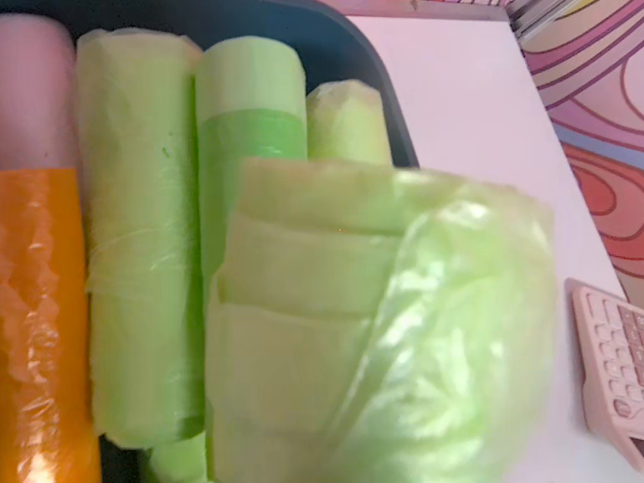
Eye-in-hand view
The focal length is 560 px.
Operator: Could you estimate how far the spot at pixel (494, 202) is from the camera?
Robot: 6.9 cm
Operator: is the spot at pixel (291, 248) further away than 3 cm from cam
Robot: Yes
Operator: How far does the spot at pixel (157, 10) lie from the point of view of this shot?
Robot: 27.7 cm
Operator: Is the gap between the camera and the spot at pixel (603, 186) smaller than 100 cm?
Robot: Yes
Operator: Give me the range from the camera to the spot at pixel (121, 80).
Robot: 21.6 cm
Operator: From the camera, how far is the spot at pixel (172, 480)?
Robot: 23.7 cm
